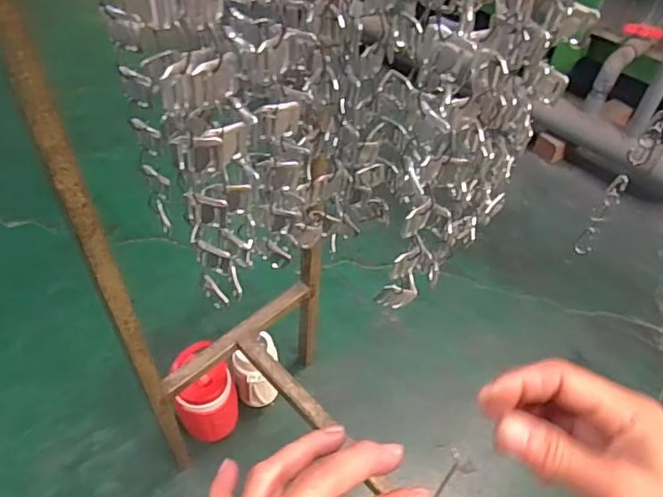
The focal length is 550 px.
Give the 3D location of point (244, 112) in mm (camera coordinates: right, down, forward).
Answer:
(-61, -95, 385)

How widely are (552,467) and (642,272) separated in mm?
1686

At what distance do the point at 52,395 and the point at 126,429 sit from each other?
0.663 feet

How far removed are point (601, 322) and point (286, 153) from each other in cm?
133.8

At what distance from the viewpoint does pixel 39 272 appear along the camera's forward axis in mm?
1441

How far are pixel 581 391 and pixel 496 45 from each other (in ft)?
0.791

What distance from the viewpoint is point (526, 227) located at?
1803 millimetres

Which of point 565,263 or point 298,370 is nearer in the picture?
point 298,370

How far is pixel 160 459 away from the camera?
3.824 ft

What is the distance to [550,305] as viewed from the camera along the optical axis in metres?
1.599

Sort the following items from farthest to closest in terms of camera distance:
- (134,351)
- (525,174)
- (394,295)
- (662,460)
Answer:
(525,174)
(134,351)
(394,295)
(662,460)

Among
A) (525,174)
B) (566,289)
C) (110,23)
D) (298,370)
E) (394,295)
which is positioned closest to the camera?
(110,23)

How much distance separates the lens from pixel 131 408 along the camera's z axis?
1.242 metres

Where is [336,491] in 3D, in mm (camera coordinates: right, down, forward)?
(2, 102, 231)

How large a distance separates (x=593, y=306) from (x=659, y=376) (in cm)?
25.1

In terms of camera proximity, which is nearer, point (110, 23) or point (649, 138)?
point (110, 23)

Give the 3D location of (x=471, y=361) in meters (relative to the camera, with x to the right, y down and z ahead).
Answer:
(0.358, 0.288, 1.403)

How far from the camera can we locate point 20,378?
1.280 m

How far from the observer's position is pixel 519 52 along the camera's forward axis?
37.5cm

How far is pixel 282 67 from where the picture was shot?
0.380 meters

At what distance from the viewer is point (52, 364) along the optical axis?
1302mm

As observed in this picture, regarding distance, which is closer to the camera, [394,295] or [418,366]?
[394,295]

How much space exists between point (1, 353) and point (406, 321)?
999 mm
